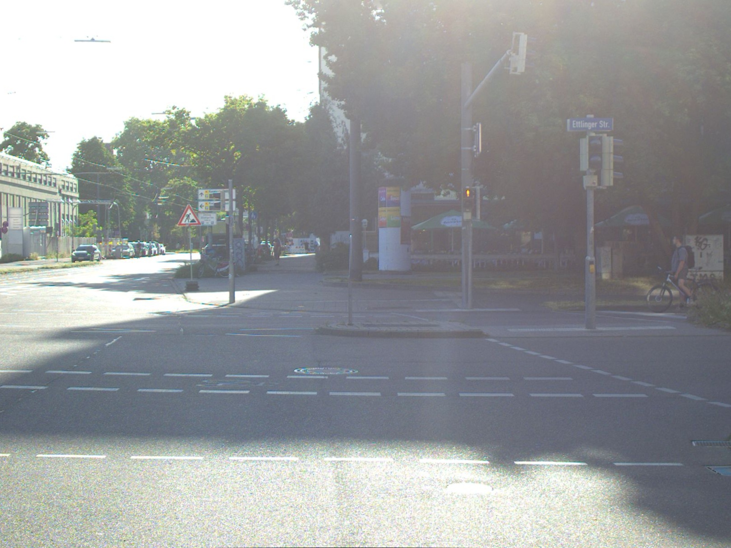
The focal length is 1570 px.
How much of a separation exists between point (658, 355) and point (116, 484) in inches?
488

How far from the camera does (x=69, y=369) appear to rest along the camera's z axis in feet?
61.1

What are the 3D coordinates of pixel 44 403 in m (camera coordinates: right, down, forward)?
(-3.09, 1.24, 15.01)

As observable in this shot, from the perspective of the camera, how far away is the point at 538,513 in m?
9.50

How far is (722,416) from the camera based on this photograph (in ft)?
48.6

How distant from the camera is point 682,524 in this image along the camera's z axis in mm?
9145

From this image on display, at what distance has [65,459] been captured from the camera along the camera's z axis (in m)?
11.3

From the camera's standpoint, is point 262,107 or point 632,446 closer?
point 632,446

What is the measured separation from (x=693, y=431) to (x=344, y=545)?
6.33m

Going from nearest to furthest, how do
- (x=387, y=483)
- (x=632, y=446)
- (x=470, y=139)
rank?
1. (x=387, y=483)
2. (x=632, y=446)
3. (x=470, y=139)

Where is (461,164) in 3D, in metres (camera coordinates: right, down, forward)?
(2.80, -3.18, 45.60)

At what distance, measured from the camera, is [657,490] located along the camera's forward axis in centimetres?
1054

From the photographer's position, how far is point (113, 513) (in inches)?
363

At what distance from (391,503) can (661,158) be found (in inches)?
1368

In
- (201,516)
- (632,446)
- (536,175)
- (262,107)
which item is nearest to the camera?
(201,516)

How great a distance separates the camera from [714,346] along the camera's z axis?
74.2 ft

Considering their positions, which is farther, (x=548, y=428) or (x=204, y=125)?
(x=204, y=125)

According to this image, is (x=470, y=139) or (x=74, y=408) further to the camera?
(x=470, y=139)

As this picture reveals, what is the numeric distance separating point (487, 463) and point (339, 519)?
8.83 ft

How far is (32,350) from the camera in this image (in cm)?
2127

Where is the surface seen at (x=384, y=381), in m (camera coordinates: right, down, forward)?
(0.23, 1.22, 18.02)

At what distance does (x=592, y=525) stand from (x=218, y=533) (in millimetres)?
2154

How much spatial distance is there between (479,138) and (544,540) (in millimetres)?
32530
